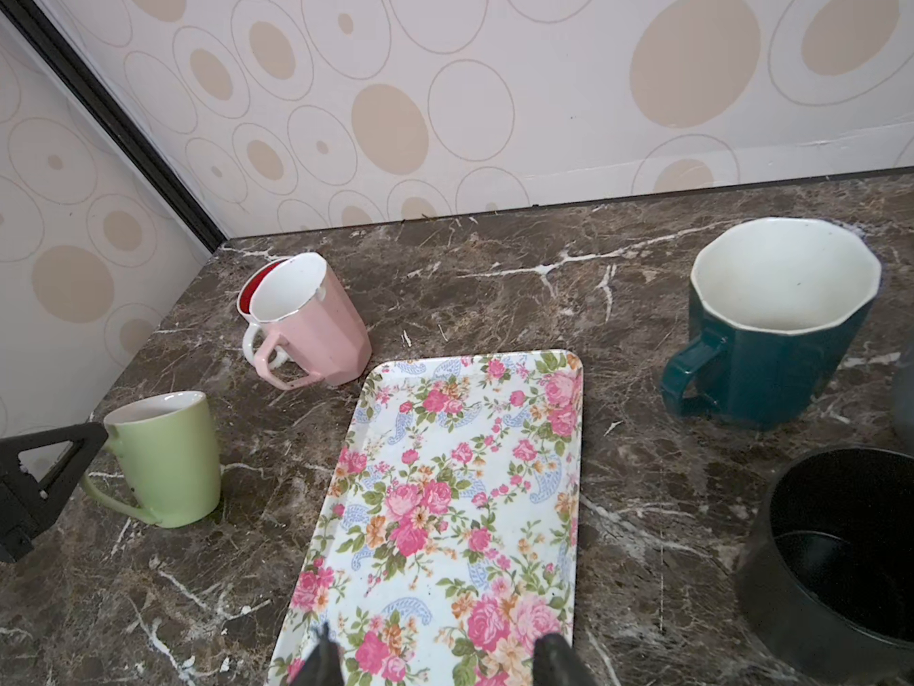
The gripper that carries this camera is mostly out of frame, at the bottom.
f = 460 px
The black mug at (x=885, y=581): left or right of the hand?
It's right for the black mug at (x=885, y=581).
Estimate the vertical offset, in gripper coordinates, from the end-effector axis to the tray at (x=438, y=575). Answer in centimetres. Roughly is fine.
The up/down offset of the tray at (x=438, y=575) from the tool axis, in the end effector's frame, is 17cm down.
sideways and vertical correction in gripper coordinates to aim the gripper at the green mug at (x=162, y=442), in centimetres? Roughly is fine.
Move the gripper 24cm to the left and 12cm down.
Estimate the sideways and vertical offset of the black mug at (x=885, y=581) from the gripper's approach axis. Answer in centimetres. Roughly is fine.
Shift 24cm to the right and 10cm down.
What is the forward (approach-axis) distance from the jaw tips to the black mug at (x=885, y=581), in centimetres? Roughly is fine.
Something like 12cm.
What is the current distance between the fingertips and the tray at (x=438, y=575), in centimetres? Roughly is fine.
Looks like 25cm.
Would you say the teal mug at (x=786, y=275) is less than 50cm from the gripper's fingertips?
Yes.
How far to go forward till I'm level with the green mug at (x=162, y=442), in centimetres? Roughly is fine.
27cm along the approach axis.
